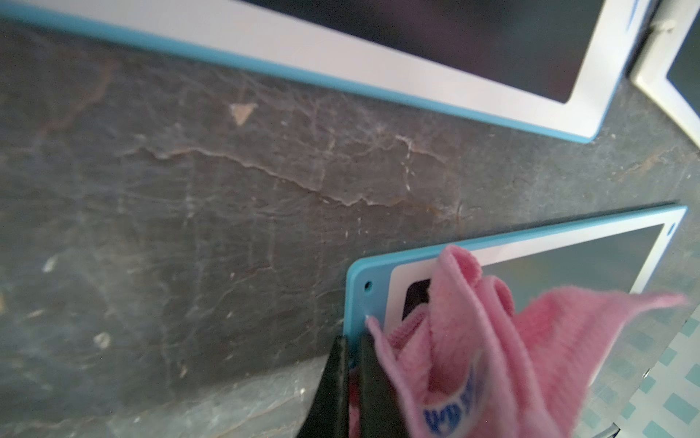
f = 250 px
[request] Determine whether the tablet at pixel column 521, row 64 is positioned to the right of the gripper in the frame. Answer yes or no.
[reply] yes
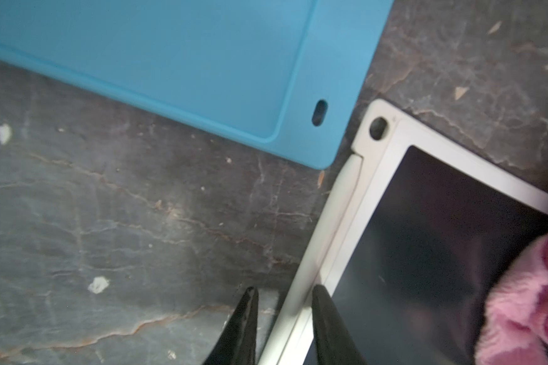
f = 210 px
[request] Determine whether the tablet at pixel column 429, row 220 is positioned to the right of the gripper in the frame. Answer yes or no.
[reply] yes
